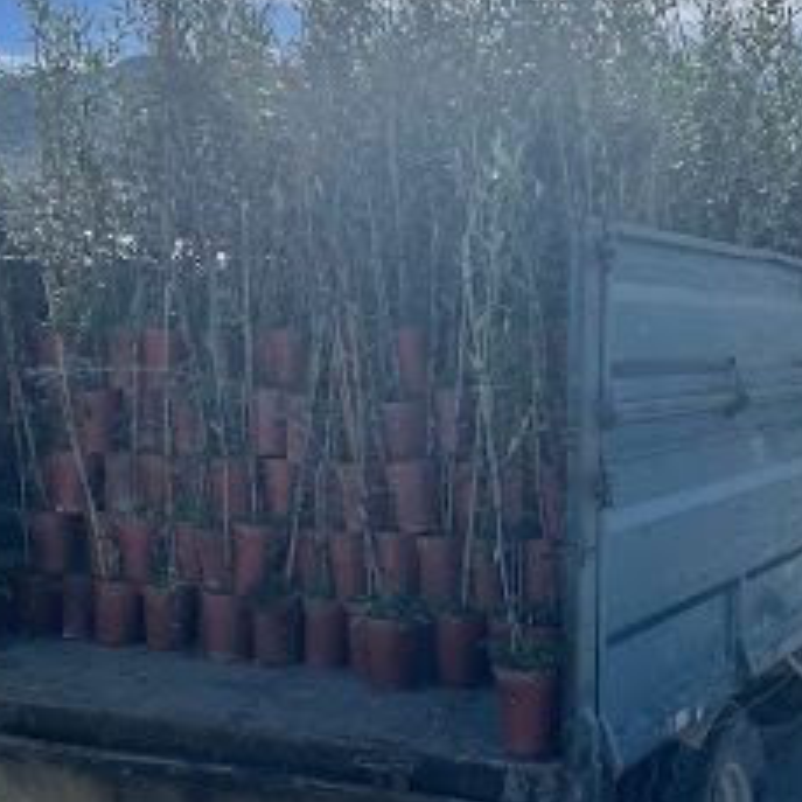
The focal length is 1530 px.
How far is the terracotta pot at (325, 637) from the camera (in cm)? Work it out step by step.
Edges: (326, 597), (326, 669)
Real span ≈ 18.2 cm
Span in the image = 669 - 597 = 72 px
Distance = focal length * real span / span in the image = 1530 * 18.2 / 72 = 386.8 cm
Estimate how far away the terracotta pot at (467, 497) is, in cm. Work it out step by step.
Edges: (468, 462), (462, 532)
Real span ≈ 17.4 cm
Span in the image = sqrt((468 - 462)^2 + (532 - 462)^2) = 70 px
Distance = focal length * real span / span in the image = 1530 * 17.4 / 70 = 380.3 cm
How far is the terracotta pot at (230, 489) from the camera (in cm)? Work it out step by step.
Edges: (230, 457), (230, 522)
Real span ≈ 17.3 cm
Span in the image = 522 - 457 = 65 px
Distance = focal length * real span / span in the image = 1530 * 17.3 / 65 = 407.2 cm
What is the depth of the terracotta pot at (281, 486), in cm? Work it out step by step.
Edges: (279, 457), (279, 523)
Real span ≈ 17.3 cm
Span in the image = 523 - 457 = 66 px
Distance = focal length * real span / span in the image = 1530 * 17.3 / 66 = 401.0 cm
